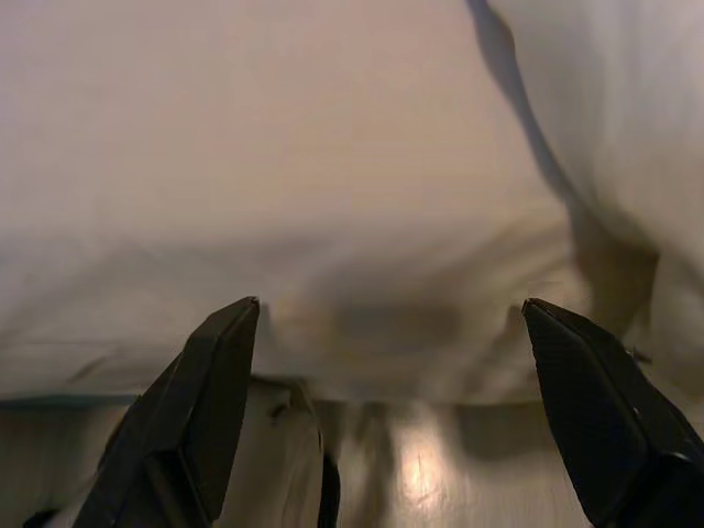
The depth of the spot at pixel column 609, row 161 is 9 centimeters.
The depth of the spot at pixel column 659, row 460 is 7 centimeters.
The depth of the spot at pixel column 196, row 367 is 8 centimeters.
